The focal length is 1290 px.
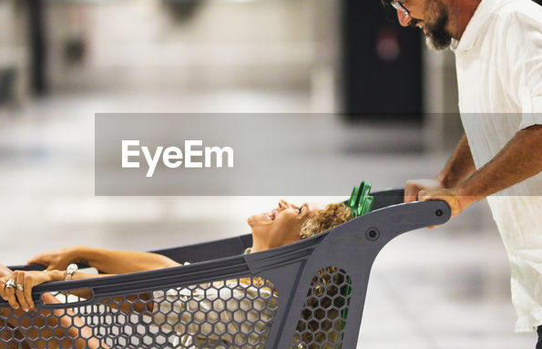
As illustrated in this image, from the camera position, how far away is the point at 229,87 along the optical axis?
5385 cm

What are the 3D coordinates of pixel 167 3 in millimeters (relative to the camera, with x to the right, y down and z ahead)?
(-4428, -7303, 55043)

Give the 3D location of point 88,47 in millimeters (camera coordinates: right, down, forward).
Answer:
(-7861, -5464, 55725)

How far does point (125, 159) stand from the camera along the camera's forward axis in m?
3.55

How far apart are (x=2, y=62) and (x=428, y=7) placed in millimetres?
37945

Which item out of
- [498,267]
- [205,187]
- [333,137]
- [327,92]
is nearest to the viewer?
[498,267]

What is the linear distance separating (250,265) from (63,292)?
437 millimetres

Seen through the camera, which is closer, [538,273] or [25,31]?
[538,273]

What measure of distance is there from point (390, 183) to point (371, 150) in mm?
5503

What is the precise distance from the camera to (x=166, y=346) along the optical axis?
2887 millimetres

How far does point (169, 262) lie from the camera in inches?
132

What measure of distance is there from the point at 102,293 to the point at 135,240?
7.96 meters

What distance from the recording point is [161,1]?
55041mm

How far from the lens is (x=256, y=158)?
1919cm

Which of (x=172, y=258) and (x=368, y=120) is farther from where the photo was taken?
(x=368, y=120)

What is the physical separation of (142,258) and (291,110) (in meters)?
32.1

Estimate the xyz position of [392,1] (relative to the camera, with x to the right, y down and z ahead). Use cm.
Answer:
(29, -42, 310)

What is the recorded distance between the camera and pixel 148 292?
279cm

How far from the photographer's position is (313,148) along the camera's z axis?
831 inches

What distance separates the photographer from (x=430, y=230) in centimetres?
1157

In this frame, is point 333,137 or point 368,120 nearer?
point 333,137

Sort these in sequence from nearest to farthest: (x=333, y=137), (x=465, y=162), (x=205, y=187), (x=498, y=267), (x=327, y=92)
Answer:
(x=465, y=162) → (x=498, y=267) → (x=205, y=187) → (x=333, y=137) → (x=327, y=92)

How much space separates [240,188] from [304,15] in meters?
40.4
